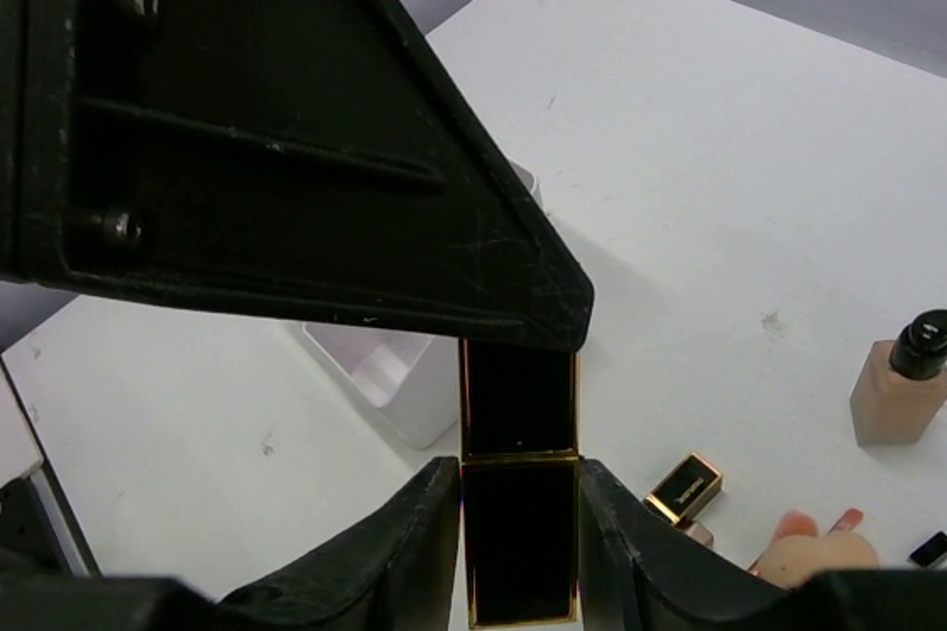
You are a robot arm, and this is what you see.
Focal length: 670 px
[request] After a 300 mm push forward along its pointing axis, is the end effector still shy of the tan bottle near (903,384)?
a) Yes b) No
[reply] b) No
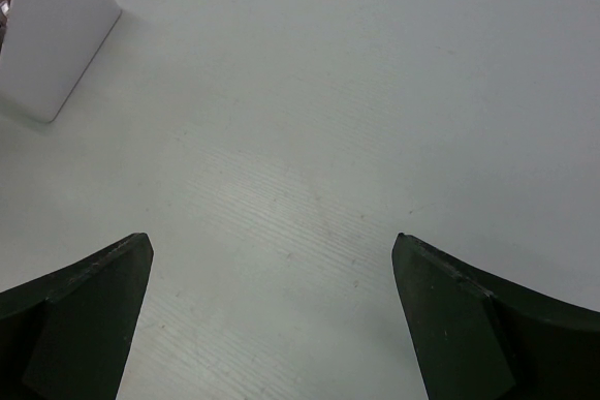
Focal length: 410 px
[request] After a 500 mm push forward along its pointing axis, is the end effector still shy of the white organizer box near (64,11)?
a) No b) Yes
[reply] a) No
